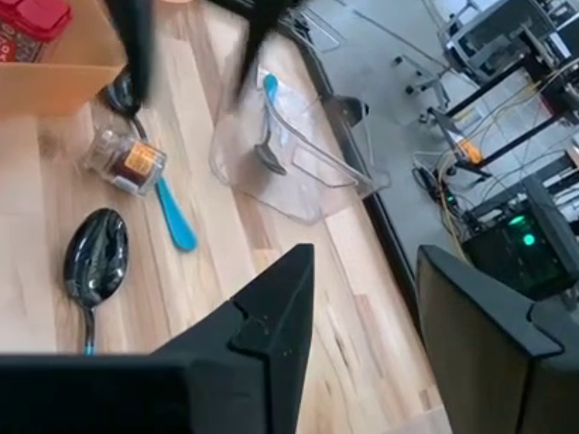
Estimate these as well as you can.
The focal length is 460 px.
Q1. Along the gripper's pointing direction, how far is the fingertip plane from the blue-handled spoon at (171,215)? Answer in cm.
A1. 26.4cm

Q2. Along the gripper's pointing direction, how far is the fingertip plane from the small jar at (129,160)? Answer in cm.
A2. 25.1cm

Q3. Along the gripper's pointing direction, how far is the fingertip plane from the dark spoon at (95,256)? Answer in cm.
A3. 17.5cm

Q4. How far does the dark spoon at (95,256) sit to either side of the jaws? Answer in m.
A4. 0.164m to the left

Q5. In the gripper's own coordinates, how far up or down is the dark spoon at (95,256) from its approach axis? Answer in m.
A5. 0.097m down

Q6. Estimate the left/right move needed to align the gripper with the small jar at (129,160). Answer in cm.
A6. 16.5cm to the left

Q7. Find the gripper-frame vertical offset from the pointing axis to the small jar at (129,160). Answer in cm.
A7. 5.3cm down

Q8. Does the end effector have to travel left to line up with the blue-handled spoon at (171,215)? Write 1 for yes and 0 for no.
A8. 1

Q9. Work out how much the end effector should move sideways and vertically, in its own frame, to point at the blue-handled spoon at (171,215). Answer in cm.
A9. 14.2cm to the left and 10.7cm down

